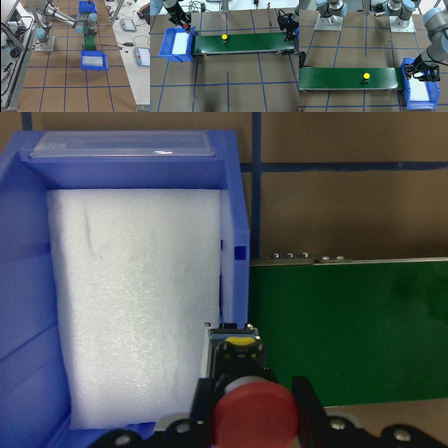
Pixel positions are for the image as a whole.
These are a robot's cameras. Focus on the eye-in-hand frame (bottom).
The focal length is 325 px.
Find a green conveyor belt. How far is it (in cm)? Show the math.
Position in the image: (350, 330)
Endpoints: (348, 264), (352, 403)
Apparent size = sqrt((352 - 348)^2 + (403 - 264)^2) = 139 px
Real size: about 14.5 cm
Depth = focal length * real size / apparent size = 325 * 14.5 / 139 = 33.9 cm
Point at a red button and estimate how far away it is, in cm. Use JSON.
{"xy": [253, 415], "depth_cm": 12.7}
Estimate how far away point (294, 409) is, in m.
0.132
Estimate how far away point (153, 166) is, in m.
0.296
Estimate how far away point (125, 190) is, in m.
0.324
